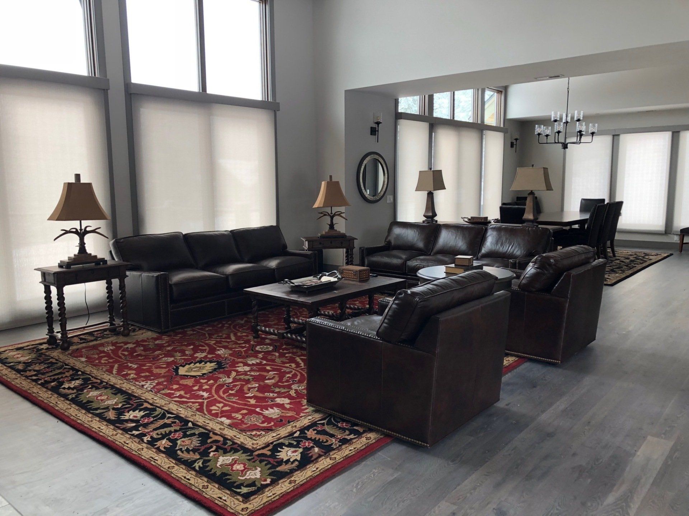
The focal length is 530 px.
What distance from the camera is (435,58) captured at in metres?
6.20

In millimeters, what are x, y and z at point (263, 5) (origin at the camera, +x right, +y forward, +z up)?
(-1025, 6750, 3199)

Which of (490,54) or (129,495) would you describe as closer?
(129,495)

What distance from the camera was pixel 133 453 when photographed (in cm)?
263

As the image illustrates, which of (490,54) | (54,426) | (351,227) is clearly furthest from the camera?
(351,227)

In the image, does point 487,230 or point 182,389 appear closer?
point 182,389

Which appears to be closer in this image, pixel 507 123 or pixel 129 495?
pixel 129 495

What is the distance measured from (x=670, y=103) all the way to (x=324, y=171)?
250 inches

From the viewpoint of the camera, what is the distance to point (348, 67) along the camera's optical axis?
700 centimetres

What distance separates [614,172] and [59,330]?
34.6ft

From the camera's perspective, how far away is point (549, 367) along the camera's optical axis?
3850 mm

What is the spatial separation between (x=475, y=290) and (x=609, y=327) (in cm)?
269

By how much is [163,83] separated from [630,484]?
18.2ft

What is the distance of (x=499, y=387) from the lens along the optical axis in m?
3.15

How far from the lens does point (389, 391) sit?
8.85ft

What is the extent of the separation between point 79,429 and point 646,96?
33.3ft

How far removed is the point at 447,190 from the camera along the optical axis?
9617 mm

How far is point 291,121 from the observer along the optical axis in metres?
7.14

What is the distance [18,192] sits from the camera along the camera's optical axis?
15.8 feet

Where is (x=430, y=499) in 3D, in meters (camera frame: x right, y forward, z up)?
(0.36, 2.24, -1.02)

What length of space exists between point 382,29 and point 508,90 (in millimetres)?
5347

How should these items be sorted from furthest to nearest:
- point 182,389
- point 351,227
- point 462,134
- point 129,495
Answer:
1. point 462,134
2. point 351,227
3. point 182,389
4. point 129,495

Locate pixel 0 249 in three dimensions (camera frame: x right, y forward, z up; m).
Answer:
(-3.08, 4.77, 0.08)
